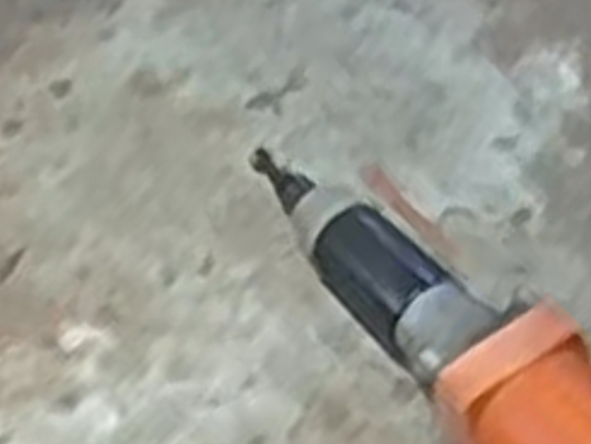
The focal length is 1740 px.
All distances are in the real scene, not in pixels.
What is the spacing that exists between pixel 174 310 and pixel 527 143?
20.3 cm

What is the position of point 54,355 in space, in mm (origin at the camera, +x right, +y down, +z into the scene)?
(-112, 62, 812)

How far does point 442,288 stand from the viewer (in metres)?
0.774

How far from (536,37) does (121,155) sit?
232 millimetres

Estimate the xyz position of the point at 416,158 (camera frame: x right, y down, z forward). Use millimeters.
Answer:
(63, -33, 900)

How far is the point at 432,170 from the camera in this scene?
0.889 meters

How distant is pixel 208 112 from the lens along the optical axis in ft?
3.047

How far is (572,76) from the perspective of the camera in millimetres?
917

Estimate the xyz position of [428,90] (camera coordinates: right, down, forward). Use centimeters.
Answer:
(7.1, -7.0, 92.3)

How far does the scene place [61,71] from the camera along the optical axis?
3.140ft

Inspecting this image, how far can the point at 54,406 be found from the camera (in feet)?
2.597

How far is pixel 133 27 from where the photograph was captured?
966 millimetres

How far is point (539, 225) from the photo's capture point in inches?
33.56

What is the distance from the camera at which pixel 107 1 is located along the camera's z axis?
0.979 m

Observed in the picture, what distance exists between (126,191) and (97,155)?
3.0cm
